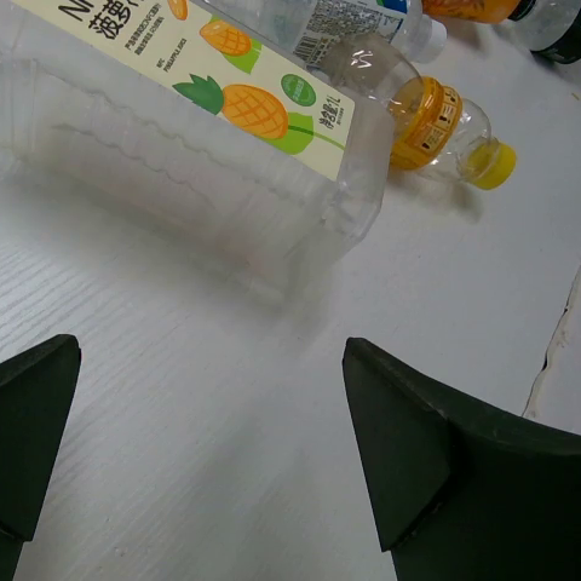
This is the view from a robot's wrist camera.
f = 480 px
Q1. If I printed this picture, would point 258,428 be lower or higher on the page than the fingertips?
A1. Lower.

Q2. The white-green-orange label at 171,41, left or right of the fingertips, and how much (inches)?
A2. Left 0.6 in.

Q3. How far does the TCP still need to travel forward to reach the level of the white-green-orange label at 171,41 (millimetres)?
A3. 105 mm.

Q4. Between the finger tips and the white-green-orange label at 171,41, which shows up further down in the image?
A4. The finger tips.

